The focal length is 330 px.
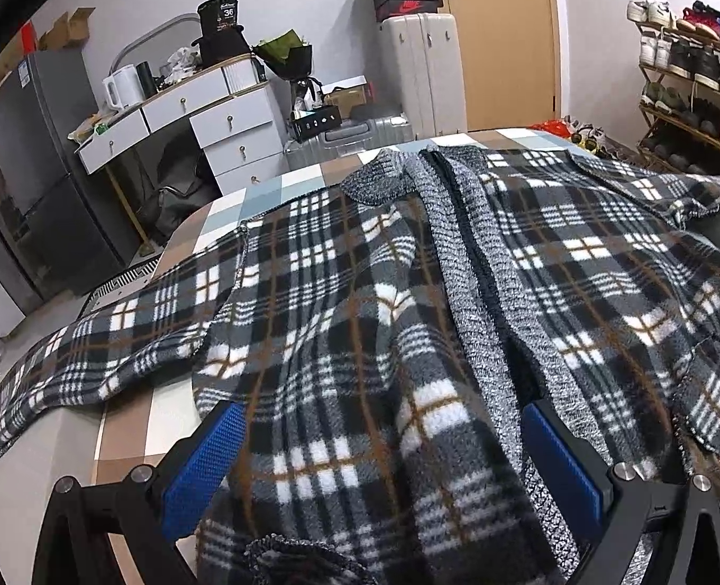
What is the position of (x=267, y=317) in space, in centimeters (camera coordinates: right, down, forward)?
(-7.2, 1.9, 24.6)

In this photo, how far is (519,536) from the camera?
0.081 meters

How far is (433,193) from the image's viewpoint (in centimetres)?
27.6

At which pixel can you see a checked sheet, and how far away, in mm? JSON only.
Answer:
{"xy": [128, 427], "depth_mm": 201}

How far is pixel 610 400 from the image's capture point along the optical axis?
133mm

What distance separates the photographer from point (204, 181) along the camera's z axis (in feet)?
4.493

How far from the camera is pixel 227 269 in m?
0.296

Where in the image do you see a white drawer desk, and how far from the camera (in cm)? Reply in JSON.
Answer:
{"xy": [213, 115], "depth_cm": 108.1}

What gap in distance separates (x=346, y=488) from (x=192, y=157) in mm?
1662

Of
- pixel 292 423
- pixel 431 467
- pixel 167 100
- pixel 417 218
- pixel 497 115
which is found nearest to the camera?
pixel 431 467

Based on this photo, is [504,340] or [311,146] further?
[311,146]

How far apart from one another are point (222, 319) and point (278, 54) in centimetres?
137.4

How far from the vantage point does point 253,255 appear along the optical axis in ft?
0.999

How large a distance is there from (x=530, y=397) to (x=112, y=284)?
5.974ft

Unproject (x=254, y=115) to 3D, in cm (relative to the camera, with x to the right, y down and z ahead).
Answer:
(-43.9, -72.3, 113.4)

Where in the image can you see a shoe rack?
[710, 88]

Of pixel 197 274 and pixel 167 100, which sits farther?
pixel 167 100

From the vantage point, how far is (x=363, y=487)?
0.140 metres

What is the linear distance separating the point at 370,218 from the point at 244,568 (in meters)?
0.283

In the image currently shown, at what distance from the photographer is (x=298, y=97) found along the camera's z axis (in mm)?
1066
